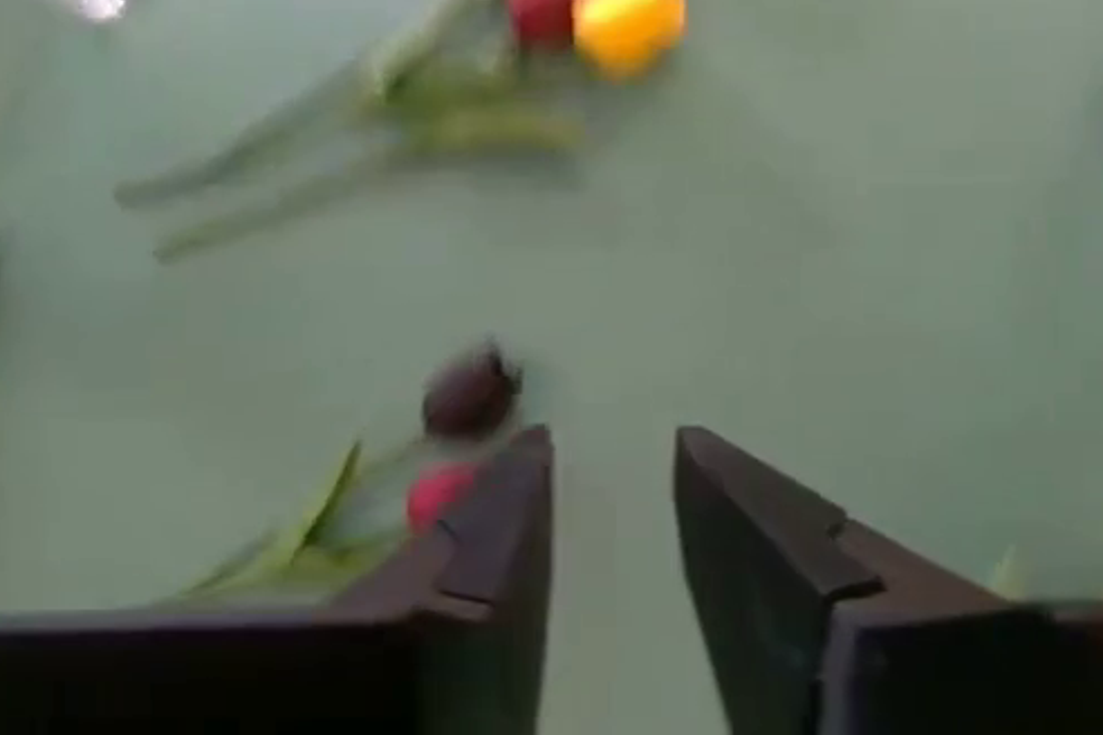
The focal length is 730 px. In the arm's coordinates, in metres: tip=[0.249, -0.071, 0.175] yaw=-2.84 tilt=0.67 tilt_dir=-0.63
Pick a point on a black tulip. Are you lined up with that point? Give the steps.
Black tulip: at (471, 391)
Going straight down, the gripper lands at: (797, 455)
Offset right in the image ≈ -0.124 m
Offset up in the image ≈ 0.026 m
Image right, in the arm's axes = (cos(yaw), sin(yaw)) = (cos(-2.84), sin(-2.84)) = (-0.955, -0.297)
Image up, in the arm's axes = (-sin(yaw), cos(yaw)) = (0.297, -0.955)
Move = offset right × image right + offset up × image up = -0.124 × (-0.955, -0.297) + 0.026 × (0.297, -0.955) = (0.126, 0.012) m
New position = tip + move = (0.249, -0.071) + (0.126, 0.012) = (0.375, -0.059) m
Length of the move = √(0.126² + 0.012²) = 0.127 m
Lined up (within 0.02 m)? 0.127 ≥ 0.02, so no
